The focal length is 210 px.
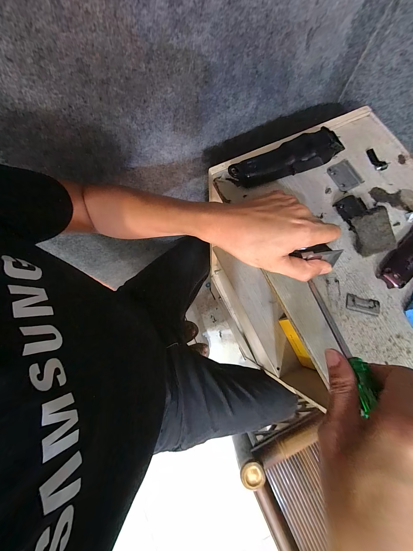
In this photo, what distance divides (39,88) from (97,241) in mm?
372

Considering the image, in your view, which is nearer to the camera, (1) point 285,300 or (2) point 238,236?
(2) point 238,236

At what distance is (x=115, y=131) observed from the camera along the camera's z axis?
14.23 inches

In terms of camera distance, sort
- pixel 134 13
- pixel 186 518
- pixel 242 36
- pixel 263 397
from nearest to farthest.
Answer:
pixel 134 13 → pixel 242 36 → pixel 263 397 → pixel 186 518

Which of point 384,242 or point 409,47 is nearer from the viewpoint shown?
point 384,242

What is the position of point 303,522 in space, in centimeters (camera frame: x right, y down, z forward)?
(29.5, 75.0, 65.2)

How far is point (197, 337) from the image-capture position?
3.773ft

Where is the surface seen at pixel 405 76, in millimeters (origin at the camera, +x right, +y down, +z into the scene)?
(313, -313, 338)

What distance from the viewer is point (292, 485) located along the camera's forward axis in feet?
2.315

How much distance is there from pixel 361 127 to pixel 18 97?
50.5 cm

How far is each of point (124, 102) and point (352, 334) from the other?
0.464 metres

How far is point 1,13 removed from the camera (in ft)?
0.691

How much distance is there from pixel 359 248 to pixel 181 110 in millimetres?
367

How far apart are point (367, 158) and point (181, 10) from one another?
13.04 inches

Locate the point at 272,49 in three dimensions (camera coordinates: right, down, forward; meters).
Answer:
(0.110, -0.375, 0.356)

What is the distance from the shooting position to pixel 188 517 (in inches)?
27.73

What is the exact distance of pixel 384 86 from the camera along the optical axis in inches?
14.45

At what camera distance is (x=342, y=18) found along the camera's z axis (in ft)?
1.188

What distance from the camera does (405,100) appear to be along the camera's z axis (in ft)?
1.148

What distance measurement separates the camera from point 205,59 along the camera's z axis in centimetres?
32.3

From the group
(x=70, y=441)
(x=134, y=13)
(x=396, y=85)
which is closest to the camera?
(x=70, y=441)

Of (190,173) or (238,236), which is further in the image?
(190,173)

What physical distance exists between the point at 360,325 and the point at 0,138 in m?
0.548
